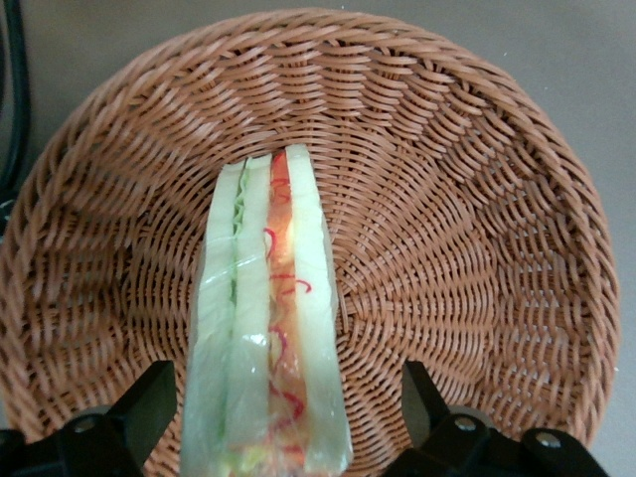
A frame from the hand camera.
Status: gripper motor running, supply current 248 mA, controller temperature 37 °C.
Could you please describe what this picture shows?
The picture shows a plastic-wrapped sandwich with a visible filling resting in a round brown wicker basket, viewed from above between two black gripper fingers.
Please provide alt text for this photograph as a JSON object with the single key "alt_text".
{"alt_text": "A sandwich in clear wrapping lying in a round woven basket, with two black gripper fingers at the lower edge"}
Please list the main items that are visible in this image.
Wicker basket, wrapped sandwich, black gripper fingers, dark cable
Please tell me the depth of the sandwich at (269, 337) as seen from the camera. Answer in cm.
12.7 cm.
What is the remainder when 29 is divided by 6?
The remainder is 5.
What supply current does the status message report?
248 mA
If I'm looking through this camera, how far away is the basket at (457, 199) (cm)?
22.2 cm.
